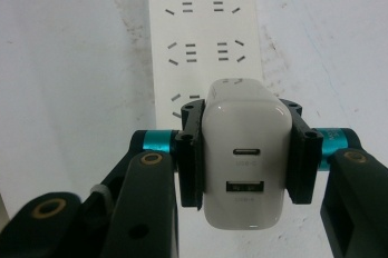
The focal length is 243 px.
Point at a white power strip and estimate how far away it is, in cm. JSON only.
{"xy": [206, 50], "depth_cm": 19.2}
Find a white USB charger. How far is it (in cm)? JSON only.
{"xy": [242, 162], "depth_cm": 9.1}
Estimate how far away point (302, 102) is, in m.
0.23
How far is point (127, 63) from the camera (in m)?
0.21
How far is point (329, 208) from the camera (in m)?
0.08
